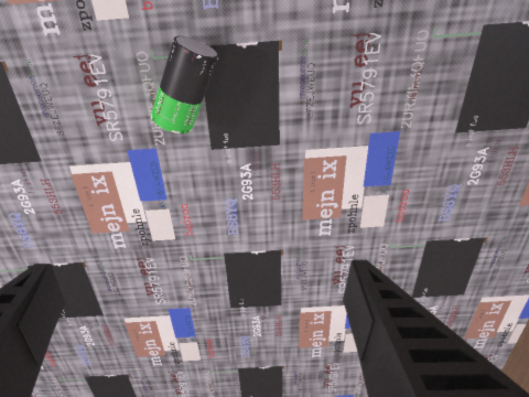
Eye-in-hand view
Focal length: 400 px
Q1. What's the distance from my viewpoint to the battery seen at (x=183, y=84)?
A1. 27.6 cm from the camera.

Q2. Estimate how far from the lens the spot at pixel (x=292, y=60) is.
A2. Looks like 30.5 cm.

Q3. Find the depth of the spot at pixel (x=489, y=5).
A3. 29.4 cm, roughly.

